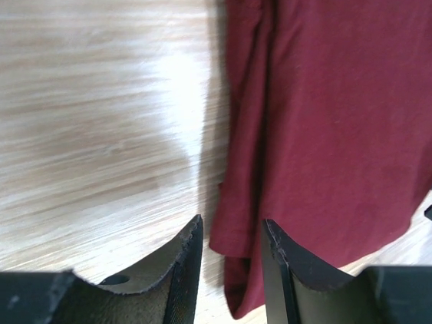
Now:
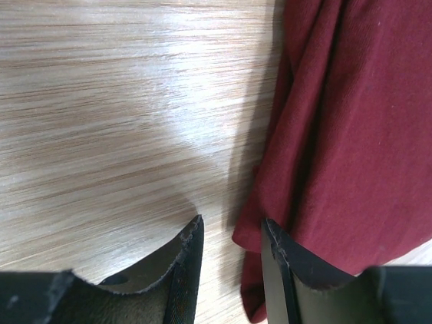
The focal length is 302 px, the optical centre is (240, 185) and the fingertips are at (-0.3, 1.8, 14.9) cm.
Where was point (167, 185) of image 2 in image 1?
[140, 199]
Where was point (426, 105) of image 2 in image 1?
[369, 117]
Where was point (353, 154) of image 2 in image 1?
[304, 166]
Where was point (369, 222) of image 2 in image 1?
[333, 222]
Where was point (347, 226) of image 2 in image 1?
[310, 228]
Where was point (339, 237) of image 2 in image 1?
[304, 238]
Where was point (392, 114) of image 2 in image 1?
[338, 127]
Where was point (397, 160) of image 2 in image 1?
[352, 165]
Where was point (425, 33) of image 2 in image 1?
[354, 60]
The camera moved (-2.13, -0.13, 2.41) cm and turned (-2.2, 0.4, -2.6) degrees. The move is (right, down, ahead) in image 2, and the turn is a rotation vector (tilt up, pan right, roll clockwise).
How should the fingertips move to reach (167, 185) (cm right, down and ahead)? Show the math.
Same point in image 1: (140, 199)
Lens distortion: small
Without the rotation = (140, 199) rotated by (2.2, -0.4, 2.6) degrees = (137, 183)
Disparity in x = 137 - 167 = -30 px
Pixels from centre = 137 - 240 = -103 px
Depth = (focal length · move right - pixels from centre · move ahead) / disparity = (302 · (-2.13) - (-103) · 2.41) / (-30) = (-643.26 - (-248.23)) / (-30) = -395.03 / (-30) = 13.2 cm
Right of the camera = (x - centre x) · depth / focal length = (167 - 240) · 13.2 / 302 = -3.2 cm
Down from the camera = (y - centre y) · depth / focal length = (185 - 185) · 13.2 / 302 = 0.0 cm
Offset = (right, down, depth) - fingertips = (-3.2, 0.0, 13.2) - (-0.3, 1.8, 14.9) = (-2.9, -1.8, -1.7) cm
Is that point where the fingertips would close? no
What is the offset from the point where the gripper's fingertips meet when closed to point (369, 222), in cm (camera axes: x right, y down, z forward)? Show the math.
Same point in image 1: (333, 222)
Lens distortion: small
Without the rotation = (333, 222) rotated by (2.2, -0.4, 2.6) degrees = (329, 214)
Disparity in x = 329 - 369 = -40 px
Pixels from centre = 329 - 240 = 89 px
Depth = (focal length · move right - pixels from centre · move ahead) / disparity = (302 · (-2.13) - 89 · 2.41) / (-40) = (-643.26 - 214.49) / (-40) = -857.75 / (-40) = 21.4 cm
Right of the camera = (x - centre x) · depth / focal length = (369 - 240) · 21.4 / 302 = 9.1 cm
Down from the camera = (y - centre y) · depth / focal length = (222 - 185) · 21.4 / 302 = 2.6 cm
Offset = (right, down, depth) - fingertips = (9.1, 2.6, 21.4) - (-0.3, 1.8, 14.9) = (9.4, 0.8, 6.5) cm
Is that point where the fingertips would close? no
